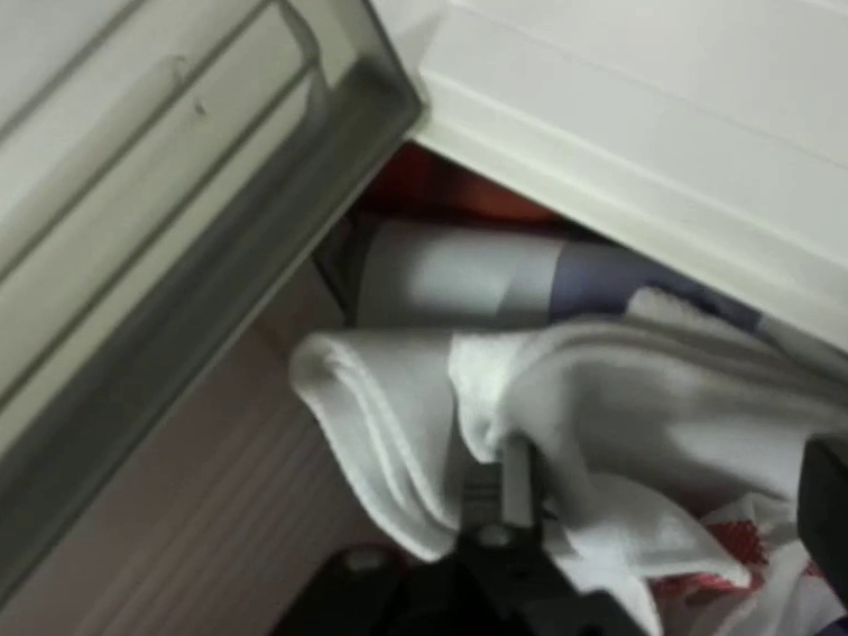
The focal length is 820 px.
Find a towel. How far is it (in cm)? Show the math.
Pixel: (665, 412)
Endpoints: (637, 293), (675, 575)
Apparent size = √((675 - 637)² + (575 - 293)²) = 285 px
Physical size ≈ 5.6 cm
Depth = focal length × physical size / apparent size = 820 × 5.6 / 285 = 16.1 cm
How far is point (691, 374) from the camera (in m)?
0.15
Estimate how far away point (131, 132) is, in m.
0.11
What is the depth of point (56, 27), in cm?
9.5
